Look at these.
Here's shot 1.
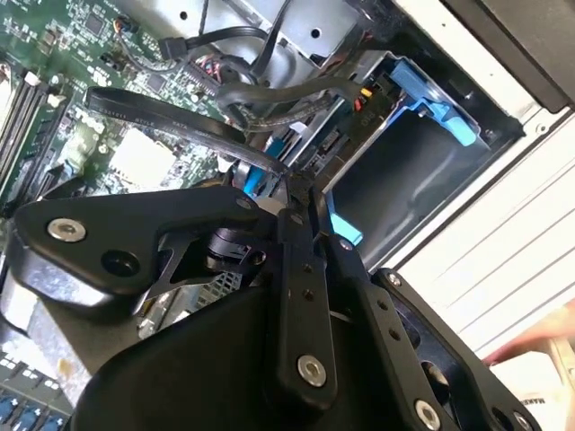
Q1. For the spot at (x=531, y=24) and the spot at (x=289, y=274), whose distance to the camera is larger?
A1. spot at (x=531, y=24)

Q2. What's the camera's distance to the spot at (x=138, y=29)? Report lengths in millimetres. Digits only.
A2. 271

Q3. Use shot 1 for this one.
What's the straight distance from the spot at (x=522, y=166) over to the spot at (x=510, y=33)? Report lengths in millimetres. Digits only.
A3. 237

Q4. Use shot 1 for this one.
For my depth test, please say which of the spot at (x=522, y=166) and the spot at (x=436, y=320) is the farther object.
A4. spot at (x=522, y=166)

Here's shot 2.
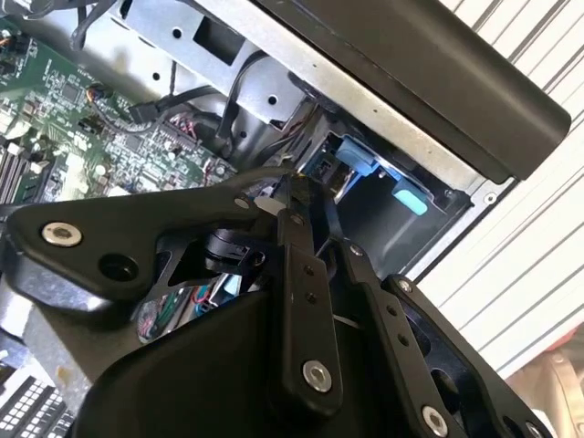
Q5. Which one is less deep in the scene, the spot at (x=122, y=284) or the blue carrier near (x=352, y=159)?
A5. spot at (x=122, y=284)

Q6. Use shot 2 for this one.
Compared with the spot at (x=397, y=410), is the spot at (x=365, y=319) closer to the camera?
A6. No

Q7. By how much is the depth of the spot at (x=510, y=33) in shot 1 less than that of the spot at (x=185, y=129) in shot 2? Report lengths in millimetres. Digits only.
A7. 155

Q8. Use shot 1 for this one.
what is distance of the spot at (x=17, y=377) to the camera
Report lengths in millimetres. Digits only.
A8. 304

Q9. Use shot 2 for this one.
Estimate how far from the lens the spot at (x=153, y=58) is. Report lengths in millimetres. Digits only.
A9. 281

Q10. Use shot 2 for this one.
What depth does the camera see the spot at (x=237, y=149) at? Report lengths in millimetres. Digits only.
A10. 304

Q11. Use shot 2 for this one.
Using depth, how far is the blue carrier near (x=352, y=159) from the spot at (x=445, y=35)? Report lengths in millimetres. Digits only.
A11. 56

